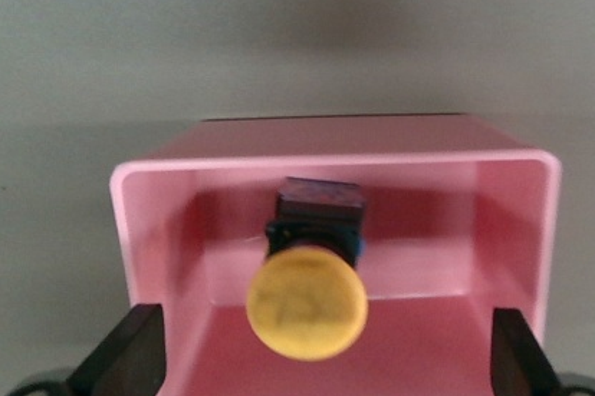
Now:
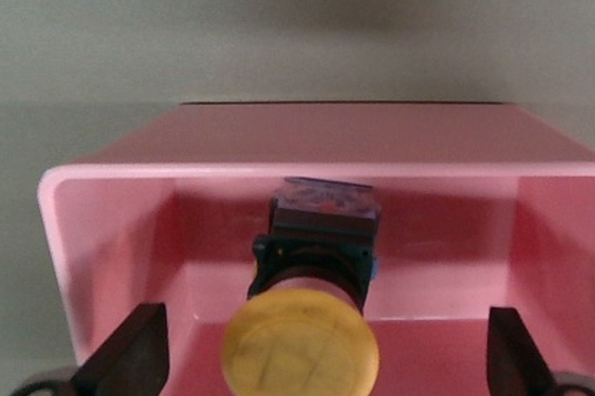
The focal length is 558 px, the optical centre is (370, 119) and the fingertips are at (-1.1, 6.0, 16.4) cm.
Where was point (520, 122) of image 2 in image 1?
[471, 125]
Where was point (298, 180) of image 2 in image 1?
[298, 180]
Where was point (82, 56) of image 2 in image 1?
[120, 84]
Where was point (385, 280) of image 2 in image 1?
[372, 263]
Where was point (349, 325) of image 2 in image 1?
[343, 274]
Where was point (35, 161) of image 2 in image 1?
[82, 171]
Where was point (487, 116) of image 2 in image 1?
[446, 122]
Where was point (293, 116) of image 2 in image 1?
[295, 127]
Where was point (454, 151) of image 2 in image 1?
[417, 145]
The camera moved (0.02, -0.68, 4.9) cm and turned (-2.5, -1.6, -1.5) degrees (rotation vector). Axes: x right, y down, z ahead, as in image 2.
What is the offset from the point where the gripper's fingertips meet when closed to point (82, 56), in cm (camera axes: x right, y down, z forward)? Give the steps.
Same point in image 1: (120, 84)
Lens distortion: small
Without the rotation = (120, 84) rotated by (2.5, 1.6, 1.5) degrees = (139, 54)
Disparity in x = 139 − 82 = 57 px
Pixels from centre = 139 − 370 = -231 px
Depth = (focal length × move right − pixels from centre × move ahead) ÷ disparity = (558 × 0.02 − (-231) × 4.9) ÷ 57 = (11.16 − (-1131.9)) ÷ 57 = 1143.06 ÷ 57 = 20.1 cm
Right of the camera = (x − centre x) × depth ÷ focal length = (82 − 370) × 20.1 ÷ 558 = -10.4 cm
Down from the camera = (y − centre y) × depth ÷ focal length = (56 − 119) × 20.1 ÷ 558 = -2.3 cm
Offset = (right, down, depth) − fingertips = (-10.4, -2.3, 20.1) − (-1.1, 6.0, 16.4) = (-9.3, -8.3, 3.7) cm
Between the fingers? no
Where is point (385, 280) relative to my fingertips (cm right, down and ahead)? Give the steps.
Same point in image 1: (372, 263)
Lens distortion: small
Without the rotation = (372, 263) rotated by (2.5, 1.6, 1.5) degrees = (384, 238)
Disparity in y = 238 − 280 = -42 px
Pixels from centre = 238 − 119 = 119 px
Depth = (focal length × move down − pixels from centre × move ahead) ÷ disparity = (558 × (-0.68) − 119 × 4.9) ÷ (-42) = (-379.44 − 583.1) ÷ (-42) = -962.54 ÷ (-42) = 22.9 cm
Right of the camera = (x − centre x) × depth ÷ focal length = (385 − 370) × 22.9 ÷ 558 = 0.6 cm
Down from the camera = (y − centre y) × depth ÷ focal length = (280 − 119) × 22.9 ÷ 558 = 6.6 cm
Offset = (right, down, depth) − fingertips = (0.6, 6.6, 22.9) − (-1.1, 6.0, 16.4) = (1.7, 0.6, 6.5) cm
Between the fingers? no
